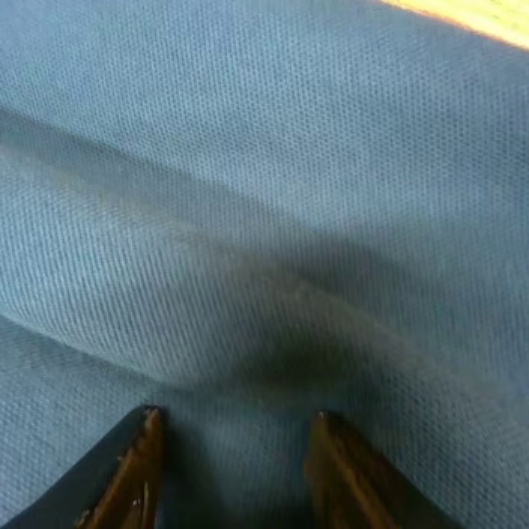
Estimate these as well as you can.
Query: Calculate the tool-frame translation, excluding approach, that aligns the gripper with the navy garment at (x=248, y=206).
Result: Right: 0.3cm / up: 3.6cm
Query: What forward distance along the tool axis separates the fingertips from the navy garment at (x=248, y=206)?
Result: 3.0cm
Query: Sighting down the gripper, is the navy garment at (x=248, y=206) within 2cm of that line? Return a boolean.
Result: False
